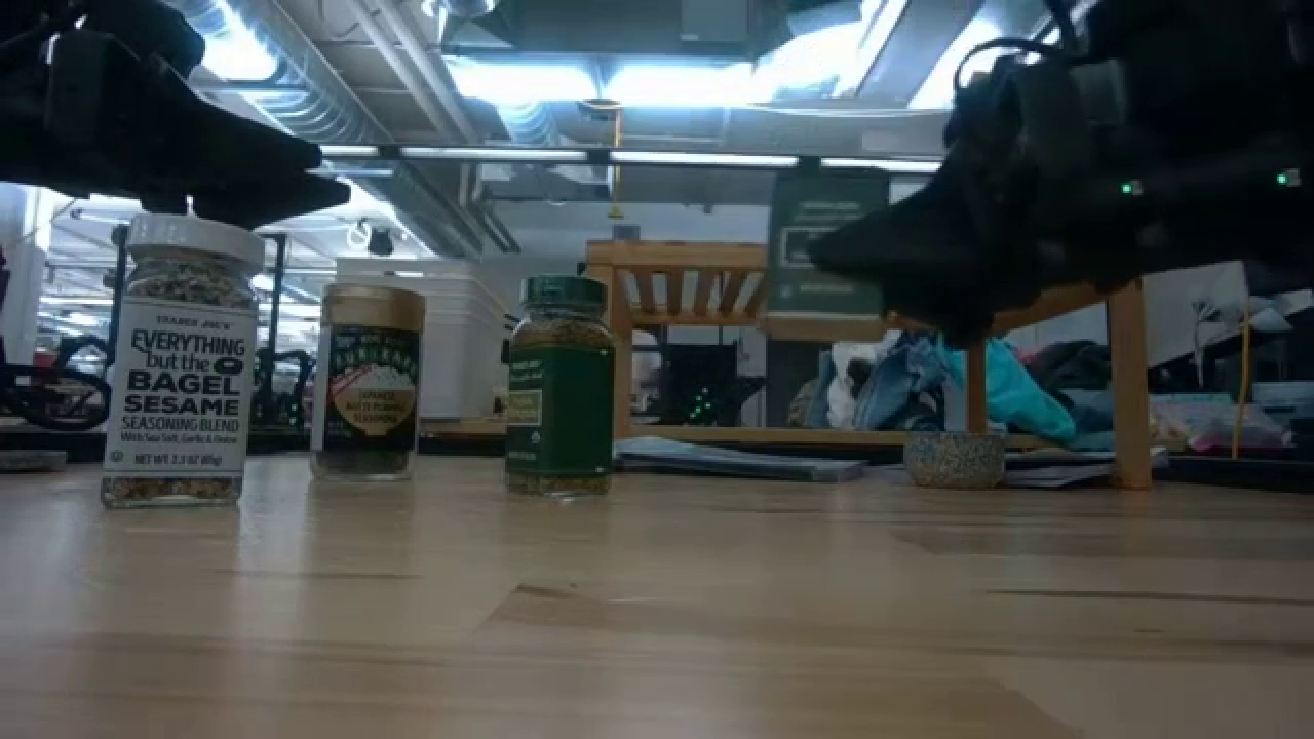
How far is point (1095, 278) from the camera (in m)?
0.308
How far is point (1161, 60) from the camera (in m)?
0.297
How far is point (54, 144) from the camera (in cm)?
29.3
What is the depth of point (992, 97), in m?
0.264
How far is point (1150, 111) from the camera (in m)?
0.312
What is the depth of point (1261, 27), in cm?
28.5
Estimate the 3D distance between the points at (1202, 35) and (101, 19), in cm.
53.3
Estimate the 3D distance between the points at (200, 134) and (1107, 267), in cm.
44.5
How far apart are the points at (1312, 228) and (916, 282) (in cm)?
15.8
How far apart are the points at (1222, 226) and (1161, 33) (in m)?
0.090
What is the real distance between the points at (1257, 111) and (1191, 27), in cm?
5.0
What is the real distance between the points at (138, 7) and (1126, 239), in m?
0.504
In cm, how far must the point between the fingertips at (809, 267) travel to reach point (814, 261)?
1.8
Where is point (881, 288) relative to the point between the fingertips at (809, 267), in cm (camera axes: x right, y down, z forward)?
3.8, 1.0, 0.5
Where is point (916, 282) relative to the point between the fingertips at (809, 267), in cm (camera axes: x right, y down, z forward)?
5.6, 0.7, 0.5
